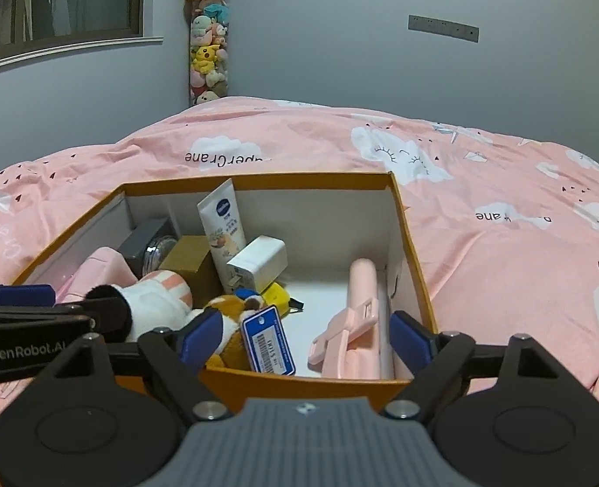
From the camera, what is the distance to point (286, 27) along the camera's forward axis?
179.4cm

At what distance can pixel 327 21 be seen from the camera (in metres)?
1.71

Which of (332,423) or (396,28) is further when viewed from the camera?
(396,28)

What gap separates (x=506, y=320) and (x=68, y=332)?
301 mm

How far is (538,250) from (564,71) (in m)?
1.98

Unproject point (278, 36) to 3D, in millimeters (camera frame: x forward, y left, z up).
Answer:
(1840, 149, 1360)

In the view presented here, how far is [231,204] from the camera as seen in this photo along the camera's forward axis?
31.1cm

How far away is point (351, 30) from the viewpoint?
1.69 metres

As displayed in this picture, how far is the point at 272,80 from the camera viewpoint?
2.00m

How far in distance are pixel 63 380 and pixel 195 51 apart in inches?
91.60

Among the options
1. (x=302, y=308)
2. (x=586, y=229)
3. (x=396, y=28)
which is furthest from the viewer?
(x=396, y=28)

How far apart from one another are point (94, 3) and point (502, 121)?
259.4 centimetres

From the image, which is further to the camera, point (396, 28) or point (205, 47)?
point (205, 47)

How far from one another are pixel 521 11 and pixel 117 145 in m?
2.18

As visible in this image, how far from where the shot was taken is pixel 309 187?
12.01 inches

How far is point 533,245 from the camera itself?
1.041 ft

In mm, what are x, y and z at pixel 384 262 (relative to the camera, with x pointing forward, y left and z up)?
(339, -90, -20)

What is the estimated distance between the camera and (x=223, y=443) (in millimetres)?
47

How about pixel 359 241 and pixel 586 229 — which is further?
pixel 586 229

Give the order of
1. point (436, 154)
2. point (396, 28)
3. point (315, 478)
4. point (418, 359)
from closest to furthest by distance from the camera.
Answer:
point (315, 478) < point (418, 359) < point (436, 154) < point (396, 28)

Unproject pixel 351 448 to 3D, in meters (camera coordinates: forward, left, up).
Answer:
(0.045, -0.008, -0.034)

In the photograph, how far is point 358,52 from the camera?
1751 millimetres

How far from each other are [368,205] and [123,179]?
39.8cm
